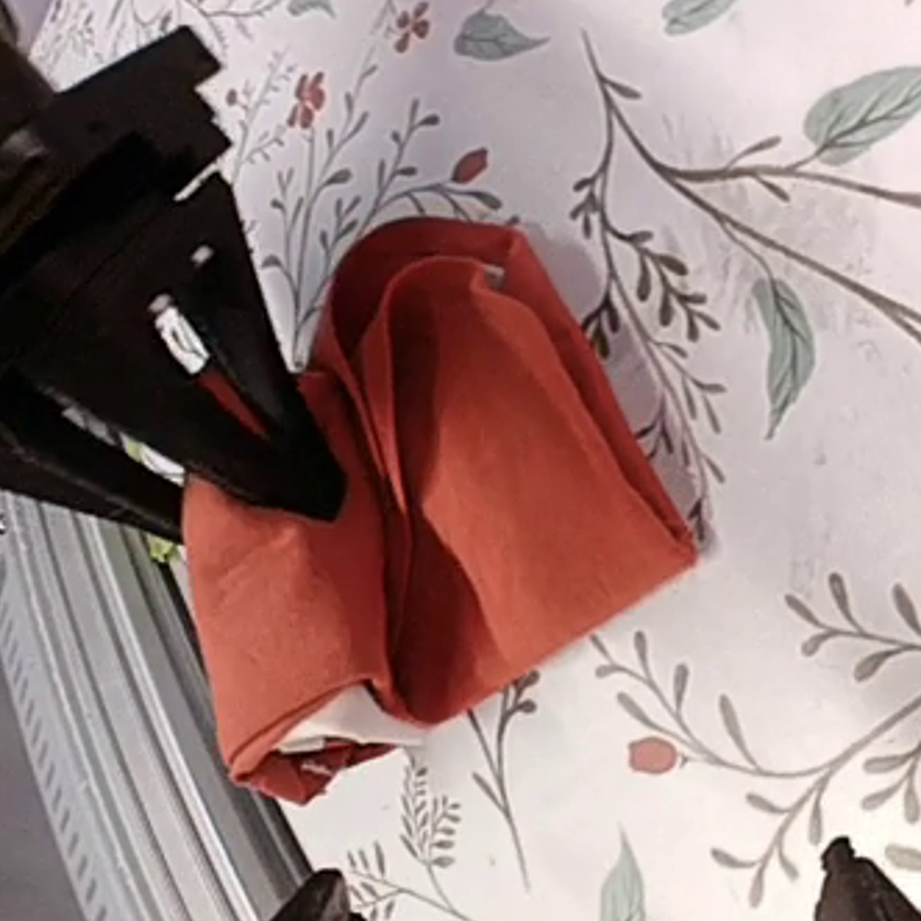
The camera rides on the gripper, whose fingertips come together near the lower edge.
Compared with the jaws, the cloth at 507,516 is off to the left.
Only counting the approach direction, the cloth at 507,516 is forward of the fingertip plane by 0.090 metres.
